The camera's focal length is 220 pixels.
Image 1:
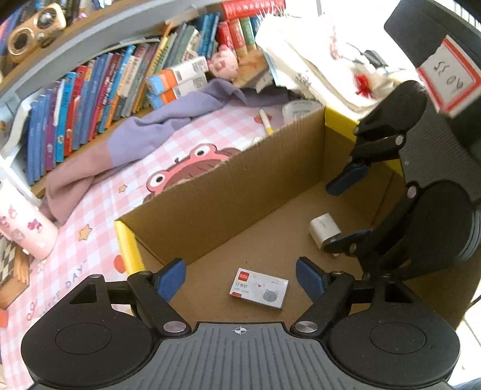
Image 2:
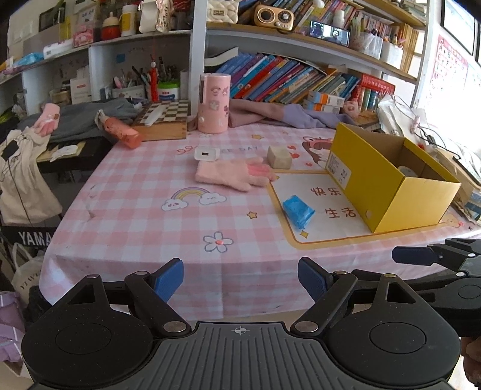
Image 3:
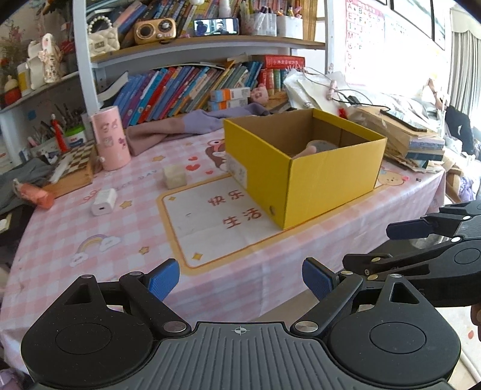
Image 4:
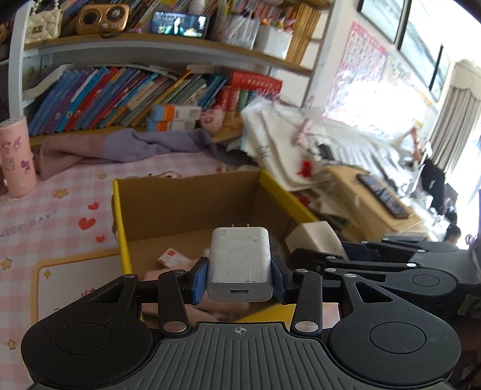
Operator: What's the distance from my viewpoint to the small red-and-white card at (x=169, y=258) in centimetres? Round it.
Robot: Approximately 30 cm
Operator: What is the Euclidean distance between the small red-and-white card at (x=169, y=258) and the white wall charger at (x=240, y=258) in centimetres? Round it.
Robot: Approximately 20 cm
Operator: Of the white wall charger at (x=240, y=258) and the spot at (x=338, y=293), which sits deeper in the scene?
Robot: The white wall charger at (x=240, y=258)
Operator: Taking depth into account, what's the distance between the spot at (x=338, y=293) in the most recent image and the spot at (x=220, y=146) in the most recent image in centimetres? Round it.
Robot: Approximately 58 cm
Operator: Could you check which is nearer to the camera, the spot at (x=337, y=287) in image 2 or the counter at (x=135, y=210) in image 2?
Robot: The spot at (x=337, y=287) in image 2
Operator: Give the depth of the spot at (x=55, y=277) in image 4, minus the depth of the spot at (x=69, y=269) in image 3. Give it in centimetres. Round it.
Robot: -4 cm
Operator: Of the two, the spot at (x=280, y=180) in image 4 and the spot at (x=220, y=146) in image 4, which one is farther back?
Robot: The spot at (x=220, y=146) in image 4
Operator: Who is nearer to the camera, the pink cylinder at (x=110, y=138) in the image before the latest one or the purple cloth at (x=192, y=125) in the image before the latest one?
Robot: The pink cylinder
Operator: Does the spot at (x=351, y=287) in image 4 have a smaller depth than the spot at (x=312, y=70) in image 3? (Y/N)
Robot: Y
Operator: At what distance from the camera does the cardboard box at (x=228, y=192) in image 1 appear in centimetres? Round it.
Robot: Approximately 21 cm
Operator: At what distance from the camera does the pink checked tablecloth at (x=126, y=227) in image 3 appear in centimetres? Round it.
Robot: Approximately 34 cm
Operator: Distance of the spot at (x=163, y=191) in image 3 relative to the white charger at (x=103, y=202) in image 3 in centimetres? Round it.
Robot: Approximately 12 cm
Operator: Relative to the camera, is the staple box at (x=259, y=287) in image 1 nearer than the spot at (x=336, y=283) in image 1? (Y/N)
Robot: N
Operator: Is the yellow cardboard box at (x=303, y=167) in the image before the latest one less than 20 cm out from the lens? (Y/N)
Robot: N
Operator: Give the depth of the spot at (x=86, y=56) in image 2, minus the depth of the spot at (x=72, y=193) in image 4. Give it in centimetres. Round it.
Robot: 30 cm
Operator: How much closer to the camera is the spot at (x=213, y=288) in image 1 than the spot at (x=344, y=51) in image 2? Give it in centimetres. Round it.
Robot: 37 cm
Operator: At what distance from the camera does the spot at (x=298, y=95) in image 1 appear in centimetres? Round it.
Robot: Approximately 44 cm
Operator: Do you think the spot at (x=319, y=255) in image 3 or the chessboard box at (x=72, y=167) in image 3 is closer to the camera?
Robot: The spot at (x=319, y=255) in image 3
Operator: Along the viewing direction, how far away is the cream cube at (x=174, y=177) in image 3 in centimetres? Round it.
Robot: Approximately 41 cm
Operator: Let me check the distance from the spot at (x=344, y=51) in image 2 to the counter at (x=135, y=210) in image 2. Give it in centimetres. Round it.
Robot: Approximately 82 cm
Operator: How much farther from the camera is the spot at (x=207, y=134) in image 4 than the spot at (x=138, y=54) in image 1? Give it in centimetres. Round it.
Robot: 22 cm
